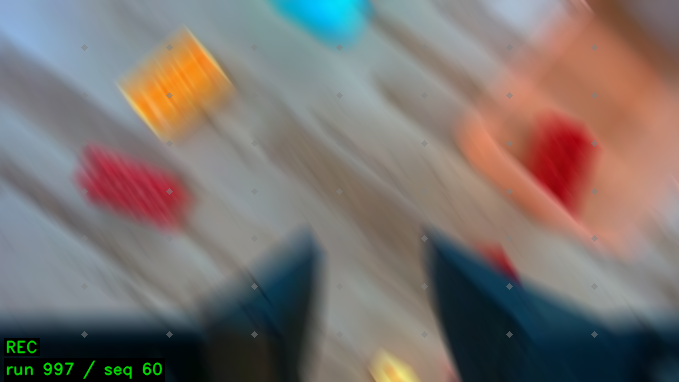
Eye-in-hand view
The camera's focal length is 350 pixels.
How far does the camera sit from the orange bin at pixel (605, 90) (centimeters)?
Approx. 28.8 cm

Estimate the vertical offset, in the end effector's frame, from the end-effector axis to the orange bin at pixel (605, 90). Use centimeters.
Up: 3.5 cm

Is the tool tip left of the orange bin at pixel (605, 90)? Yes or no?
Yes

